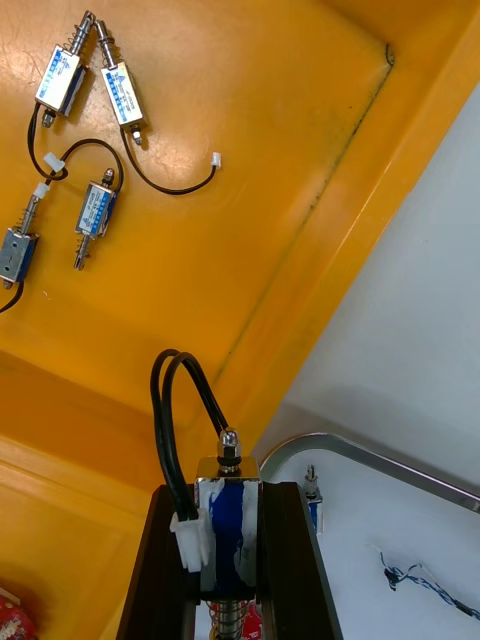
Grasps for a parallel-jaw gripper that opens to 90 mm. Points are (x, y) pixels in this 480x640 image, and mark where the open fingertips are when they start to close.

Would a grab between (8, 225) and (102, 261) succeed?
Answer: No

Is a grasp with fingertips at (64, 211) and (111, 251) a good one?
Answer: Yes

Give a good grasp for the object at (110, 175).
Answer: [[67, 202], [129, 228]]

